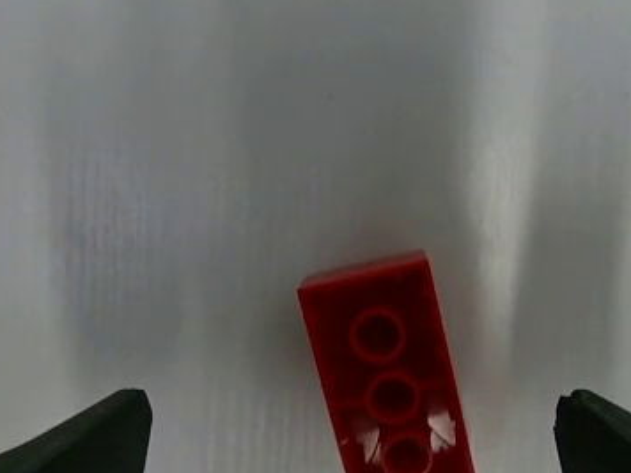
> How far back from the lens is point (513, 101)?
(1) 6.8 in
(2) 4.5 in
1
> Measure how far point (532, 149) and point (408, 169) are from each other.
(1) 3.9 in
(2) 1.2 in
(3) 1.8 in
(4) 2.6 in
2
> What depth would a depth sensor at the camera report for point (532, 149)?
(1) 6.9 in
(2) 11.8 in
1
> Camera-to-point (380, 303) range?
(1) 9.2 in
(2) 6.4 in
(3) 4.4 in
2
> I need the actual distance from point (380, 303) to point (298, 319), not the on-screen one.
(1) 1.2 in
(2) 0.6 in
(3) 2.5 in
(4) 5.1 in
1
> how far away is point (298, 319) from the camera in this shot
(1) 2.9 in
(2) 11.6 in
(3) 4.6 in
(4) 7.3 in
4
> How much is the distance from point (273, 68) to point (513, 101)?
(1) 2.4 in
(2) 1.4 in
1
